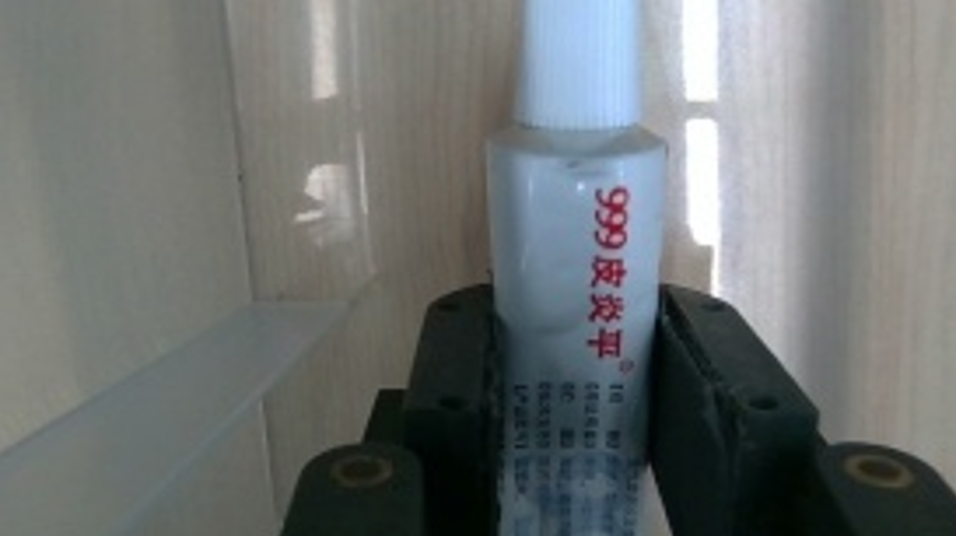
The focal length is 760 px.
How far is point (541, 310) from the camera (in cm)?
8.8
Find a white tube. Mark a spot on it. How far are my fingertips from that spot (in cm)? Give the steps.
Where the fingertips would meet: pixel (570, 345), depth ≈ 11.2 cm
White tube: pixel (579, 169), depth ≈ 8.2 cm
Forward = object depth - fingertip depth = 8.2 - 11.2 = -3.0 cm
Right of the fingertips ≈ -0.1 cm
Down from the fingertips ≈ -2.1 cm
Distance = √(forward² + right² + down²) = √((-3.0)² + (-0.1)² + (-2.1)²) = 3.7 cm
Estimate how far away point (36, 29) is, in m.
0.115
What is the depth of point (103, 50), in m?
0.116
